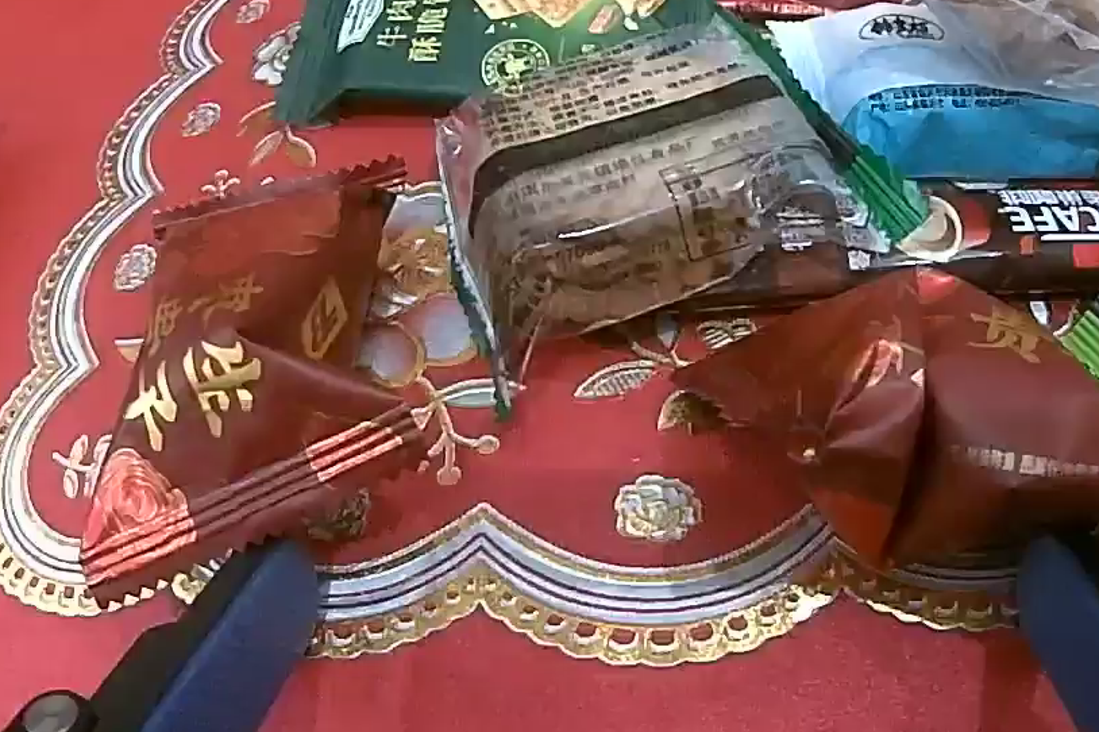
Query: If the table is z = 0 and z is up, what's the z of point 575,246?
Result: 1in
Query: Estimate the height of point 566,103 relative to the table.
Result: 1in
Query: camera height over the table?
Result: 5in
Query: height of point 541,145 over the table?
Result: 1in
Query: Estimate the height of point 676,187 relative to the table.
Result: 1in
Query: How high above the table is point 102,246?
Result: 0in
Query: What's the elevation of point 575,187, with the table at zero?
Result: 1in
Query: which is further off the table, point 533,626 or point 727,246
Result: Point 727,246
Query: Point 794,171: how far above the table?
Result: 1in
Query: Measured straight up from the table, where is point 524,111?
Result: 1in
